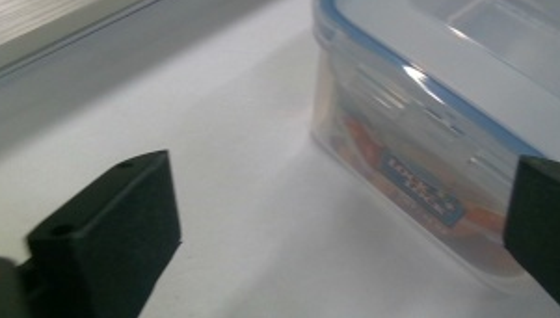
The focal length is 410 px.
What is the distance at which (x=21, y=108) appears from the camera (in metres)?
0.186

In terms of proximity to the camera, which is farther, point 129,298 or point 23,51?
point 23,51

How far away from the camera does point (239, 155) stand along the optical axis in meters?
0.176

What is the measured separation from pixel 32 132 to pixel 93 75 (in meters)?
0.039

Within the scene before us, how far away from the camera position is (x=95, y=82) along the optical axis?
0.648 feet

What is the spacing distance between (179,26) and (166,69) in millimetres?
32

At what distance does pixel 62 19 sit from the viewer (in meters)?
0.201

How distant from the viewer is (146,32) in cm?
21.9

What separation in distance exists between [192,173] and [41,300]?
100 millimetres

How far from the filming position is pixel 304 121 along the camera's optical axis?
18.8cm

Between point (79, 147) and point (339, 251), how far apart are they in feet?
0.380

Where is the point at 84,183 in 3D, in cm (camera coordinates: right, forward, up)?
(-7.6, 16.5, -1.0)

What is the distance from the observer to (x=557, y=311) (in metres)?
0.139

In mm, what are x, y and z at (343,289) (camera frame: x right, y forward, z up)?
(23, 143, -47)

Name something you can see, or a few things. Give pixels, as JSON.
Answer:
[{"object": "box", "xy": [516, 101]}]

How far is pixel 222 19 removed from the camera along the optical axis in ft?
0.751

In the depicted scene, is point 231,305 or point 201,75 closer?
point 231,305

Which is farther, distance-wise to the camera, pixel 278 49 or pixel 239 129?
pixel 278 49
